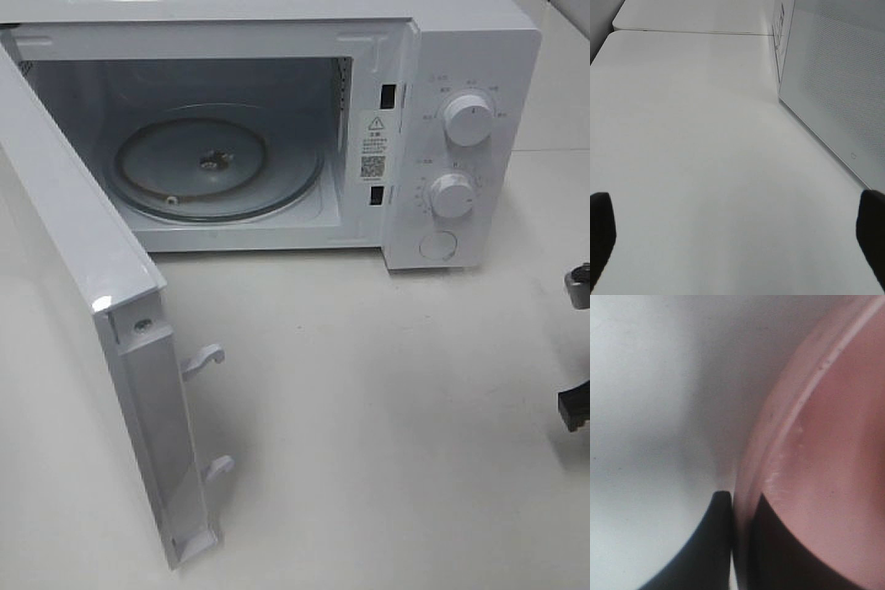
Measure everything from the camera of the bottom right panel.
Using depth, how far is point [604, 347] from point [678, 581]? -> Approximately 85 mm.
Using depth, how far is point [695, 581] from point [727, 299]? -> Approximately 96 mm.
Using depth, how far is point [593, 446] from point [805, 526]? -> Approximately 91 mm.
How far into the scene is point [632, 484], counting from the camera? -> That's 137 mm.
